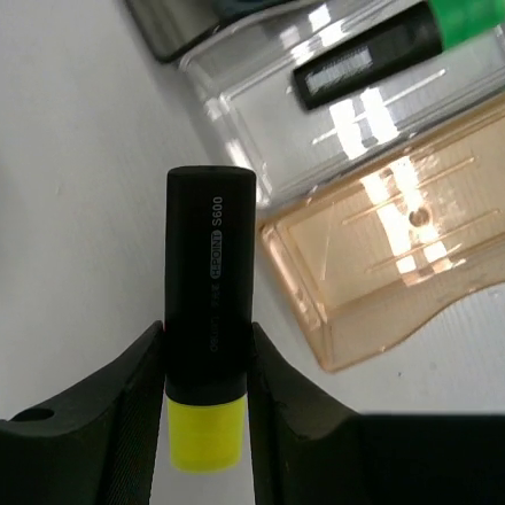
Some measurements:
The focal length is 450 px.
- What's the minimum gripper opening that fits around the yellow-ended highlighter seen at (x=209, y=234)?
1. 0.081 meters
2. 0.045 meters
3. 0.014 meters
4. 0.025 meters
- 4. 0.025 meters
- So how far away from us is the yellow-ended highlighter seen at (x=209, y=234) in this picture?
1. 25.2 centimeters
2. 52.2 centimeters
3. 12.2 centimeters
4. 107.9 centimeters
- 3. 12.2 centimeters
